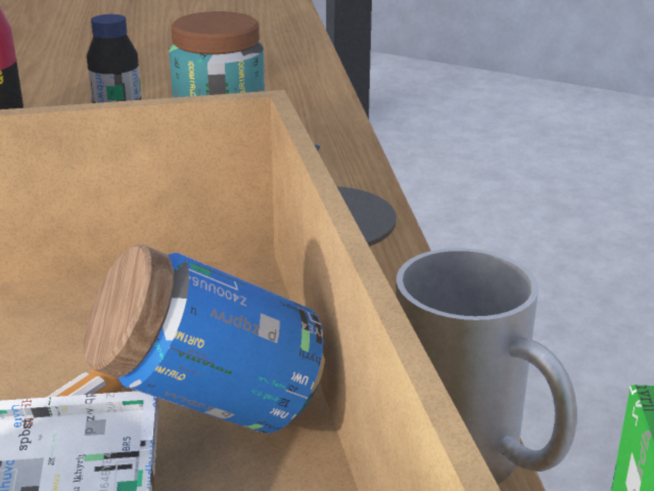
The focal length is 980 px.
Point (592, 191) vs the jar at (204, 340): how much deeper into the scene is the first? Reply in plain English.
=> Point (592, 191) is farther from the camera than the jar at (204, 340) by 243.5 centimetres.
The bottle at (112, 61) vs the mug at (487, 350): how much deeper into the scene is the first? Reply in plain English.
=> The bottle at (112, 61) is farther from the camera than the mug at (487, 350) by 40.3 centimetres.
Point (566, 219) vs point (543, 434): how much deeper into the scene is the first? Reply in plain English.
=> Point (566, 219) is farther from the camera than point (543, 434) by 81.2 centimetres.
